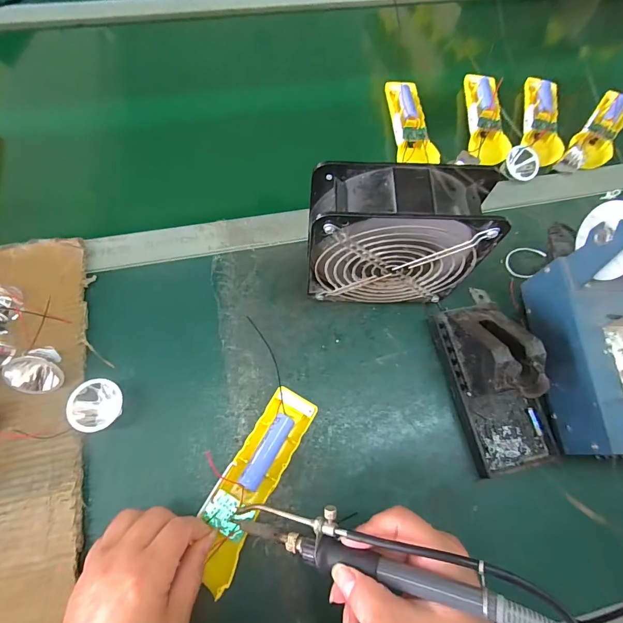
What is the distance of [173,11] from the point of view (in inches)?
23.75

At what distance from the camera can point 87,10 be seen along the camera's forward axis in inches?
22.97

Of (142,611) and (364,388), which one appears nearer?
(142,611)

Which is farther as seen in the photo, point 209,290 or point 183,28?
point 183,28

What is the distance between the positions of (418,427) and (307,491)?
121 mm

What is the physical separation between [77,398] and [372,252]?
0.28m

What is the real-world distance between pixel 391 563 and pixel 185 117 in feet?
3.54

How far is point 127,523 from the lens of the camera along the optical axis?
0.25 m

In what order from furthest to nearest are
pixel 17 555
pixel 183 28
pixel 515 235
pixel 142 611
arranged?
pixel 183 28, pixel 515 235, pixel 17 555, pixel 142 611

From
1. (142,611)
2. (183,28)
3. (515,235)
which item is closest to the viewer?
(142,611)

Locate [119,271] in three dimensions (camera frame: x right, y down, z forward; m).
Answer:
(-0.206, -0.043, 0.391)

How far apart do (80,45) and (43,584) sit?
3.265ft

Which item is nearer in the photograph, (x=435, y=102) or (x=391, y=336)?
(x=391, y=336)

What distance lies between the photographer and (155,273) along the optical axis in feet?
1.30

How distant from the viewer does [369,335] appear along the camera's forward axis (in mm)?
385

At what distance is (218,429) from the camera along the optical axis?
1.120ft

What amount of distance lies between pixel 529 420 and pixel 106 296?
0.44 metres

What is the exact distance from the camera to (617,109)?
515 millimetres

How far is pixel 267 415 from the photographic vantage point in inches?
13.05

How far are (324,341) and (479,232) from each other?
17.8 cm

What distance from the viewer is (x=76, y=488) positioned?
1.006 feet

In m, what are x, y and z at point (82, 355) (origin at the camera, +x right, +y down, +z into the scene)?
(-0.220, 0.042, 0.350)

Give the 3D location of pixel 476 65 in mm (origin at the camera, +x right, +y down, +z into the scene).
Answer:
(372, -553, 821)
